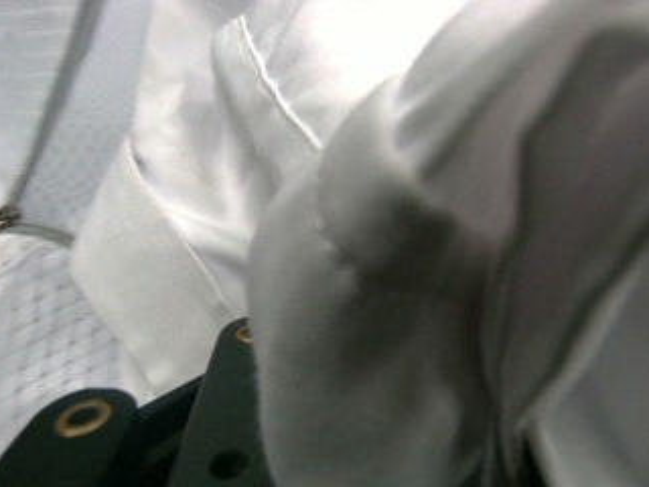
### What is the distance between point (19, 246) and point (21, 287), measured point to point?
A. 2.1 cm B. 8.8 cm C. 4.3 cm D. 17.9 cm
A

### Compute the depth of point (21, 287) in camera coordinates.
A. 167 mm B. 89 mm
A

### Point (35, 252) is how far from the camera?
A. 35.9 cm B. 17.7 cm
B

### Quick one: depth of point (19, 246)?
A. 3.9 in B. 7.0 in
B

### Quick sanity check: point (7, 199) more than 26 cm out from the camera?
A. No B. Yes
A

